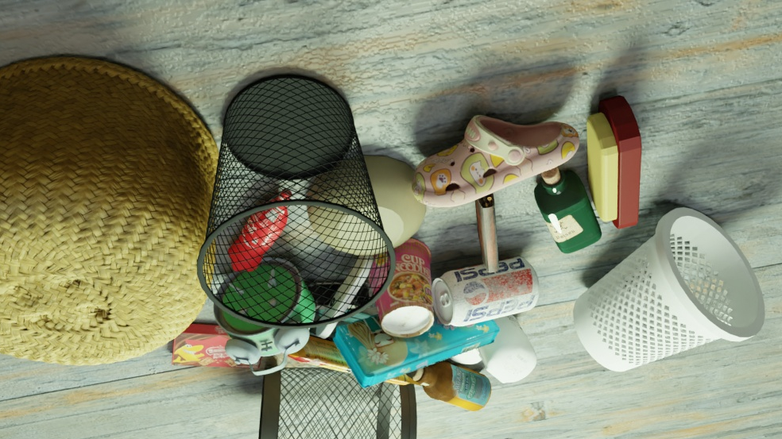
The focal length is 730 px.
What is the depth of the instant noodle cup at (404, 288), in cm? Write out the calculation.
Opposite edges: (409, 239), (414, 336)
True size ≈ 13.2 cm
Size in pixels = √((414 − 409)² + (336 − 239)²) = 97 px
Depth = focal length × true size ÷ size in pixels = 730 × 13.2 ÷ 97 = 99.3 cm
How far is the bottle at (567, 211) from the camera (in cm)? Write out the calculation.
Opposite edges: (559, 170), (588, 246)
True size ≈ 10.3 cm
Size in pixels = √((588 − 559)² + (246 − 170)²) = 81 px
Depth = focal length × true size ÷ size in pixels = 730 × 10.3 ÷ 81 = 92.8 cm
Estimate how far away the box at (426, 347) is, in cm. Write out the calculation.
Opposite edges: (351, 370), (494, 321)
True size ≈ 21.2 cm
Size in pixels = √((494 − 351)² + (370 − 321)²) = 151 px
Depth = focal length × true size ÷ size in pixels = 730 × 21.2 ÷ 151 = 102.5 cm
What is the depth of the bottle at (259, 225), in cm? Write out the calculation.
Opposite edges: (290, 191), (233, 269)
True size ≈ 12.0 cm
Size in pixels = √((290 − 233)² + (269 − 191)²) = 97 px
Depth = focal length × true size ÷ size in pixels = 730 × 12.0 ÷ 97 = 90.3 cm
